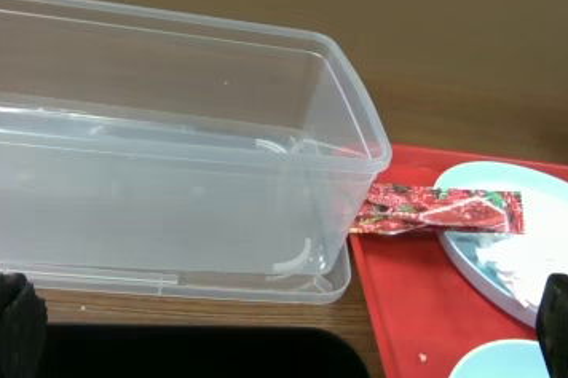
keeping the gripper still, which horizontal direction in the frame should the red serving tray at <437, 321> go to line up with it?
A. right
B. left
B
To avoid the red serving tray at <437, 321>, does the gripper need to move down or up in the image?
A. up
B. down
A
